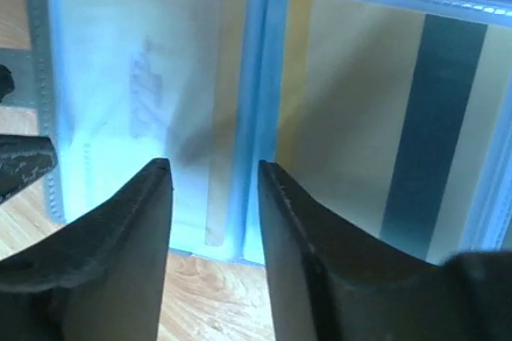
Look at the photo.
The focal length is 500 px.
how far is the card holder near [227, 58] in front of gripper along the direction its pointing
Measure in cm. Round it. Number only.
2
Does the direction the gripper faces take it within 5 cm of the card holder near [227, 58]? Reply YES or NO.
YES.
